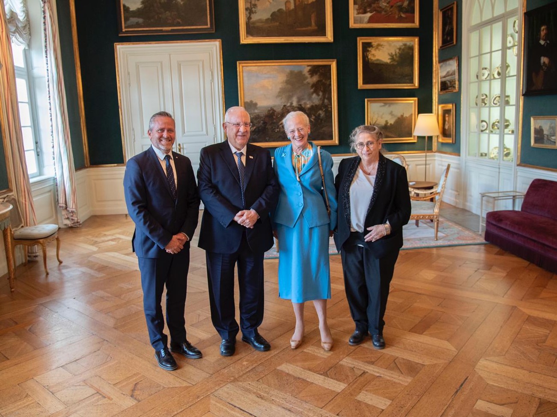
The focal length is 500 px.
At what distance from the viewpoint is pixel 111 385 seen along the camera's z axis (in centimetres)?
305

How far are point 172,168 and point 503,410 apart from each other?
2.37m

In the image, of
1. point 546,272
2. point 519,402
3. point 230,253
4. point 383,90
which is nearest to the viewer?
point 519,402

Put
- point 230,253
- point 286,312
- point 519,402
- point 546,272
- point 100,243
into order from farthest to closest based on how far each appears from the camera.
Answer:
point 100,243
point 546,272
point 286,312
point 230,253
point 519,402

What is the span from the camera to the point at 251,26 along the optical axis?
28.7ft

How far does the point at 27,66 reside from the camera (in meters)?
7.50

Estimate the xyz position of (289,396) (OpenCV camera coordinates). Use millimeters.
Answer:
(62, 1093, 2873)

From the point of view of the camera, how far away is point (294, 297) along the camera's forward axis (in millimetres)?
3371

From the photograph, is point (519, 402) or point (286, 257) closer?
point (519, 402)

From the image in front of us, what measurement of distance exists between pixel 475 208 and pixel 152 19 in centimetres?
639

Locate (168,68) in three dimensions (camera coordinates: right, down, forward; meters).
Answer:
(-1.97, -2.51, 8.87)

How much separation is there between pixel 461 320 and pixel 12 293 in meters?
4.17

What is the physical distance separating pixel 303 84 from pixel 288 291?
245 inches

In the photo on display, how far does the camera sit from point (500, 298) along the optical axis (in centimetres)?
434

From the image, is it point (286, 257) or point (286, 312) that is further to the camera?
point (286, 312)

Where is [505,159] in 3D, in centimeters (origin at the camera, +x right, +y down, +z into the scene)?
(331, -72, 721)

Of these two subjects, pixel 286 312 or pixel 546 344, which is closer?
pixel 546 344

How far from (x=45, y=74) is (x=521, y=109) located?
6.92 metres

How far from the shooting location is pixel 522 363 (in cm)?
318

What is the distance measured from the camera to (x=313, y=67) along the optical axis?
8.95m

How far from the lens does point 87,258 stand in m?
6.11

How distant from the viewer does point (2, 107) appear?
5.77 metres

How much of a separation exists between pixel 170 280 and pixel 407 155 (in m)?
7.00
